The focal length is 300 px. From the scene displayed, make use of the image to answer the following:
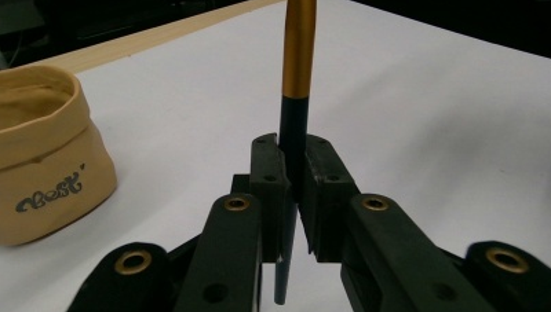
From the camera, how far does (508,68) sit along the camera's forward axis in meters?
0.39

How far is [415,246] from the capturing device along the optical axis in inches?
2.39

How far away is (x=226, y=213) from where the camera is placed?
0.07 metres

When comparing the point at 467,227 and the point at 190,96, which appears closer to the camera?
the point at 467,227

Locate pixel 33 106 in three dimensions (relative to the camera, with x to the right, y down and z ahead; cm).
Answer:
(-15.4, -3.2, 18.5)

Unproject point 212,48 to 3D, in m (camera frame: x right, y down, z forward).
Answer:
(-0.078, -0.134, 0.373)

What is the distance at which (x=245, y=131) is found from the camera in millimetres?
265

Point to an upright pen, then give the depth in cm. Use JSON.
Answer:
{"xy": [294, 83], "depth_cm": 8.8}

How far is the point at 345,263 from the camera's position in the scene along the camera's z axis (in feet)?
0.27

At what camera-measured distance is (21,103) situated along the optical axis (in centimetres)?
18.1

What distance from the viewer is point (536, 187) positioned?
0.781 feet

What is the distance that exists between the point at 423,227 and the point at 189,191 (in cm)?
16.4

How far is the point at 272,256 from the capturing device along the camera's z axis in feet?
0.27

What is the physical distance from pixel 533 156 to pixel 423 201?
13.1 centimetres

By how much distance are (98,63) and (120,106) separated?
14.1cm

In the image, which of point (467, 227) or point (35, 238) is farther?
point (467, 227)

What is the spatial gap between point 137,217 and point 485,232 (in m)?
0.23
